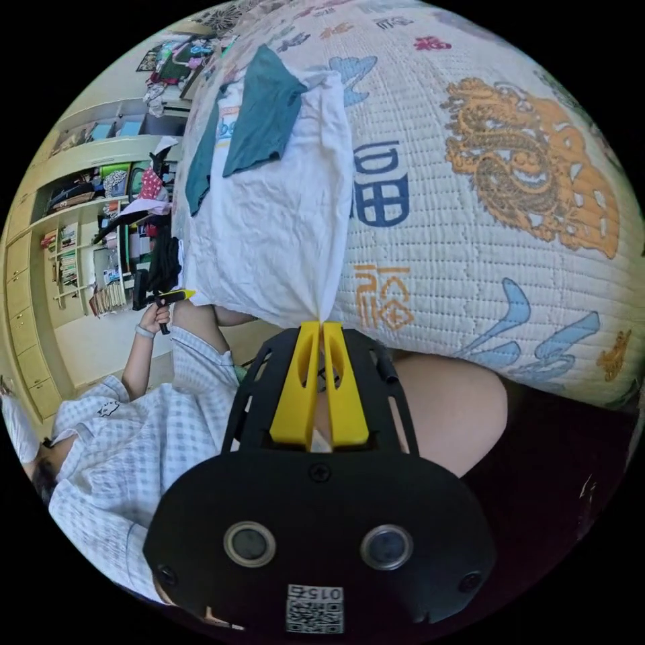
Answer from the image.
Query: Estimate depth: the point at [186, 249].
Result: ~52.1 cm
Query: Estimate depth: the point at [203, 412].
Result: ~27.3 cm
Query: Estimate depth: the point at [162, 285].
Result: ~55.3 cm
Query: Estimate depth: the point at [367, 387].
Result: ~7.6 cm
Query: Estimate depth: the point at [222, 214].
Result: ~29.4 cm
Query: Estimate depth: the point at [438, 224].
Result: ~11.7 cm
